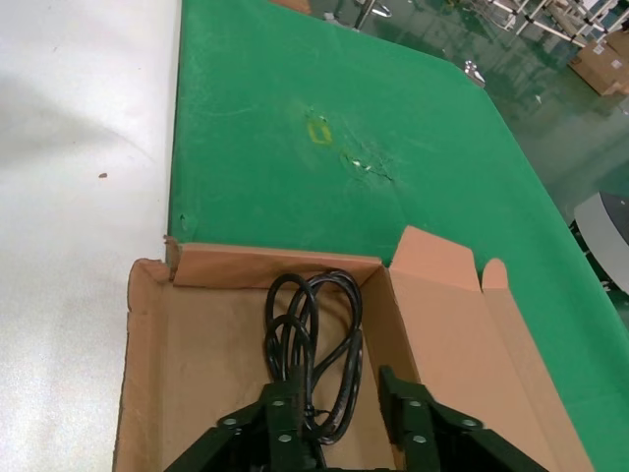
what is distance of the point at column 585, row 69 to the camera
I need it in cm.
416.6 cm.
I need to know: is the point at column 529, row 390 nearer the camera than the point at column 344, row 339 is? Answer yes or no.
No.
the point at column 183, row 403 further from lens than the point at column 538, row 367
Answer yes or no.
No.
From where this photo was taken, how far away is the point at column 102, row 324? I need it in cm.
28.2 cm.
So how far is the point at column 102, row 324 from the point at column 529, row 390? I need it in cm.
41.3 cm.
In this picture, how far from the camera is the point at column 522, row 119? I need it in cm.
295.6 cm.
